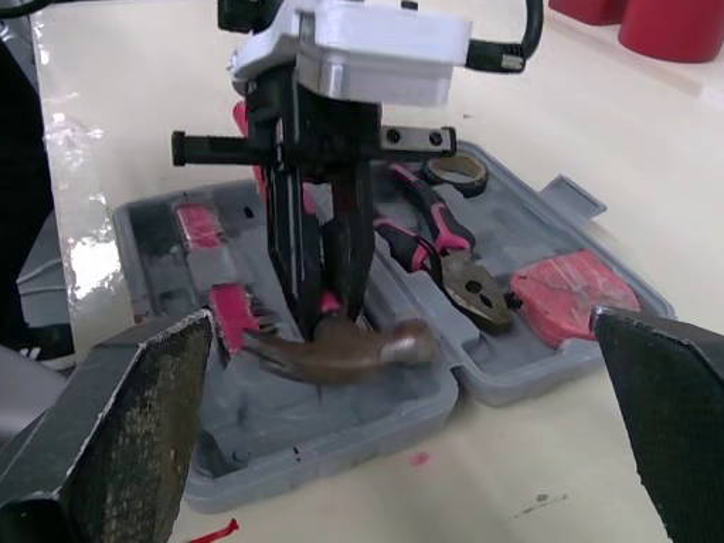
**Question:** Does pixel (216, 379) fall at a range of less than 10 cm from the camera?
**Answer:** No

**Question:** Who's closer to the camera, pixel (636, 305) or pixel (427, 179)?
**Answer:** Pixel (636, 305)

**Question:** Estimate depth: pixel (713, 418).
**Answer:** Around 6.8 cm

**Question:** the depth at pixel (262, 51)?
**Answer:** Around 19.7 cm

**Question:** Say the depth of pixel (87, 109).
**Answer:** Around 46.9 cm

**Question:** What's the distance from my viewpoint to pixel (95, 331)?
**Answer:** Around 27.0 cm

